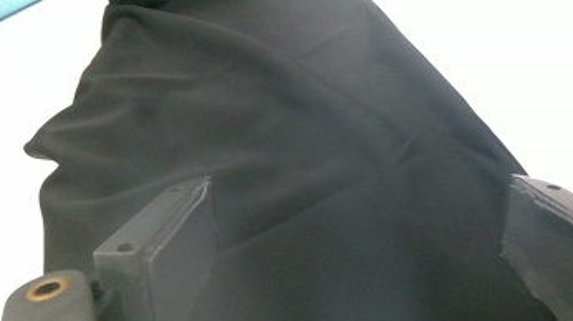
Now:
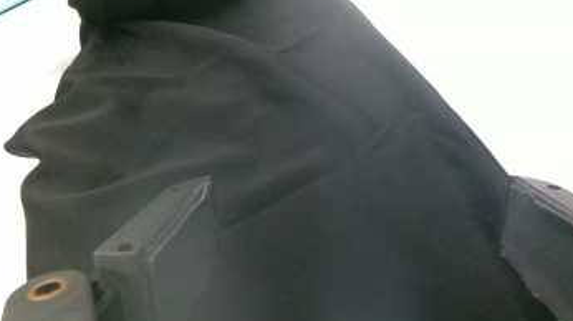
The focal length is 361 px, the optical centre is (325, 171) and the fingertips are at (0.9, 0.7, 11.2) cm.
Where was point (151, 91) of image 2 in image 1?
[168, 94]
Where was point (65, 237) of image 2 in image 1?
[82, 245]
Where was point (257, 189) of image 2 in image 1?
[271, 198]
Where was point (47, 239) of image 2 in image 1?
[64, 246]
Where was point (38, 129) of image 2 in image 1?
[56, 132]
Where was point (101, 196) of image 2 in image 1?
[118, 202]
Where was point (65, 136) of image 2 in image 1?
[82, 139]
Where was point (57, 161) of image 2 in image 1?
[74, 165]
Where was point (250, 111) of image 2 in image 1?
[269, 117]
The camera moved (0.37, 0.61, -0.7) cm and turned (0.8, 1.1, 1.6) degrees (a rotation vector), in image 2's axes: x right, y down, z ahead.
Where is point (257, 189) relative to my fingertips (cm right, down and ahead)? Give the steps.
Same point in image 1: (271, 198)
Lens distortion: small
Corrected for the turn = (271, 198) rotated by (-0.8, -1.1, -1.6) degrees = (265, 205)
Shift in y = 205 − 189 = 16 px
Pixels from centre = 205 − 171 = 34 px
Depth = (focal length × move down − pixels from centre × move ahead) ÷ shift = (361 × 0.61 − 34 × (-0.7)) ÷ 16 = (220.21 − (-23.8)) ÷ 16 = 244.01 ÷ 16 = 15.3 cm
Right of the camera = (x − centre x) × depth ÷ focal length = (257 − 325) × 15.3 ÷ 361 = -2.9 cm
Down from the camera = (y − centre y) × depth ÷ focal length = (189 − 171) × 15.3 ÷ 361 = 0.8 cm
From the fingertips = (right, down, depth) − fingertips = (-2.9, 0.8, 15.3) − (0.9, 0.7, 11.2) = (-3.8, 0.1, 4.1) cm
Is that point where the fingertips would close? no
